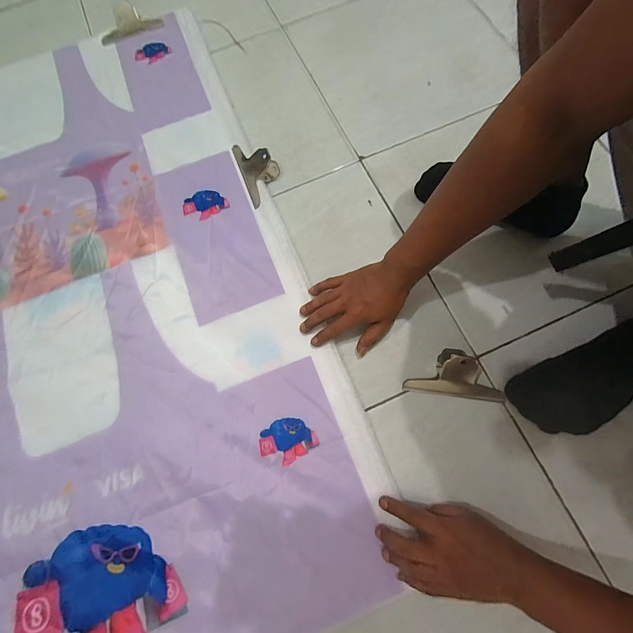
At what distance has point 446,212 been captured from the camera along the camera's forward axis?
0.333 meters

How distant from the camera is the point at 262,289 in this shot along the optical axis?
0.492 metres

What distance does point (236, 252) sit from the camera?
1.705 feet

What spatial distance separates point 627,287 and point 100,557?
2.734ft

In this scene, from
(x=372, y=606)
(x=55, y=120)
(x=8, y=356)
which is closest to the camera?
(x=372, y=606)

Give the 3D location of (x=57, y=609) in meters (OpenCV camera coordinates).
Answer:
(-0.327, 0.370, 0.406)

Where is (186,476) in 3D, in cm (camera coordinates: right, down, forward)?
(-17.8, 21.9, 43.3)

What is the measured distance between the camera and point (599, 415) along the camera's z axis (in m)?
0.416

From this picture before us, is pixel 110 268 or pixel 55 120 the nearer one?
pixel 110 268

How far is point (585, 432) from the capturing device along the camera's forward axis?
1.369ft

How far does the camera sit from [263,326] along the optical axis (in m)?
0.481

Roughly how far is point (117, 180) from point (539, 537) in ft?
2.795

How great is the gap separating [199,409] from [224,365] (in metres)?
0.071

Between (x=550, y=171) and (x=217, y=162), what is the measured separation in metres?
0.510

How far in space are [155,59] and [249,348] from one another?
64.2 cm

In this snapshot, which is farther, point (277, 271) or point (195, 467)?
point (277, 271)

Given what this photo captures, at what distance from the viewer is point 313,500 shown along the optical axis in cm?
41.5

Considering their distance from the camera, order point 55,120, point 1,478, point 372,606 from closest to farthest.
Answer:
point 372,606, point 1,478, point 55,120

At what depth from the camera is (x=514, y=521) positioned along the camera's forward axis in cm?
40.5

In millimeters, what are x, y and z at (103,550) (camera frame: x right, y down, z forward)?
(-275, 302, 413)

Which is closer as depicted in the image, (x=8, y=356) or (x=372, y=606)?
(x=372, y=606)

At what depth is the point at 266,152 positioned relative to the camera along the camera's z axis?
20.62 inches

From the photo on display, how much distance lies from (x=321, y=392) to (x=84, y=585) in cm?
38.1
